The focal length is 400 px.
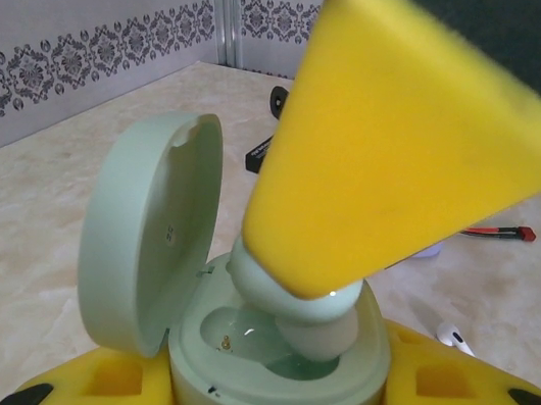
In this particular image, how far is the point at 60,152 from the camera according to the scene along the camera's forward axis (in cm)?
48.0

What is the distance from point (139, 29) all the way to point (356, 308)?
0.66 meters

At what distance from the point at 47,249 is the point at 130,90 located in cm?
37.1

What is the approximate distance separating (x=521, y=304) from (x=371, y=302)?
27.9cm

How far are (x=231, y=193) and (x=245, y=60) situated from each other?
496 mm

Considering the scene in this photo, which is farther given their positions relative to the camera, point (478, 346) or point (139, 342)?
point (478, 346)

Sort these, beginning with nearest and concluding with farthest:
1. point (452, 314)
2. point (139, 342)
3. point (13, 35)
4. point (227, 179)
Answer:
point (139, 342) → point (452, 314) → point (227, 179) → point (13, 35)

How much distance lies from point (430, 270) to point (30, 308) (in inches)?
12.15

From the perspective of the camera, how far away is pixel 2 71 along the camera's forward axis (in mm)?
468

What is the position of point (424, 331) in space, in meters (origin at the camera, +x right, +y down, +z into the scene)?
(0.107, 0.090, 0.278)

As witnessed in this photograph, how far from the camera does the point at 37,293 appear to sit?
306mm

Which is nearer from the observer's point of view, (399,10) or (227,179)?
(399,10)

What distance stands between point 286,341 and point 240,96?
594mm

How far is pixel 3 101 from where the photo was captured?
47.8 cm

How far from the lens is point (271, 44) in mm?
775

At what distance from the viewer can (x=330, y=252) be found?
0.168ft

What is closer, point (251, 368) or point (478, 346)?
point (251, 368)

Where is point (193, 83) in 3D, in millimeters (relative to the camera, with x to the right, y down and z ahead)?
(-129, -200, 671)

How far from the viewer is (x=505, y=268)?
32.7 centimetres

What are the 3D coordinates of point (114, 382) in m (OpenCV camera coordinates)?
(-0.027, 0.031, 0.070)

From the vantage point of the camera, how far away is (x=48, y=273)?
0.32m

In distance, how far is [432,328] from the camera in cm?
28.0

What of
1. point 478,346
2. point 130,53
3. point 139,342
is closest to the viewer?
point 139,342
